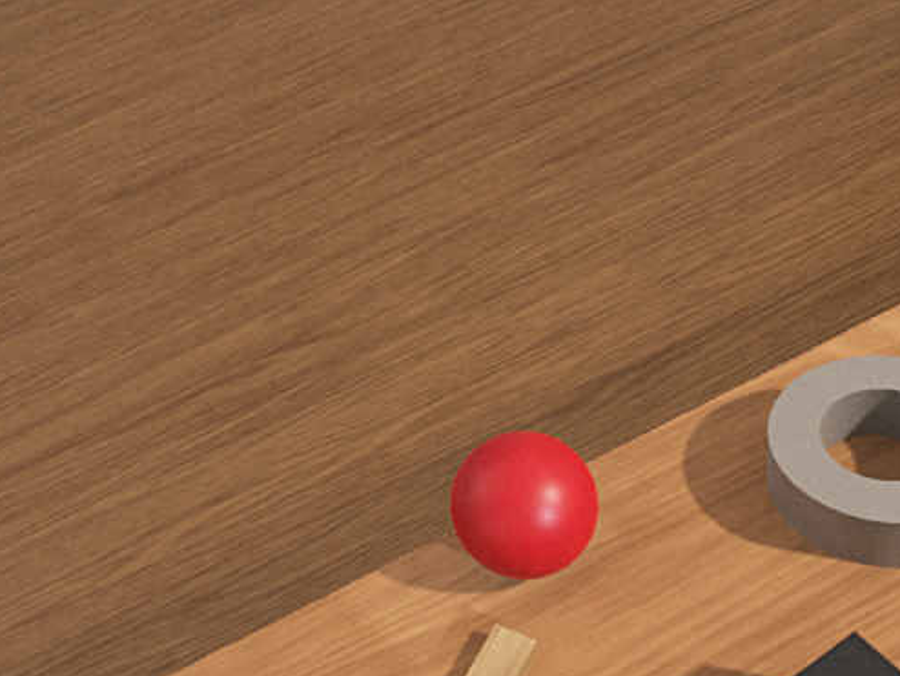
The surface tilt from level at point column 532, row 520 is 51°.
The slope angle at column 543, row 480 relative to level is 30°.
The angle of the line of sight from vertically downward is 48°.
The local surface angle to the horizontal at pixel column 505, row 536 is 62°.
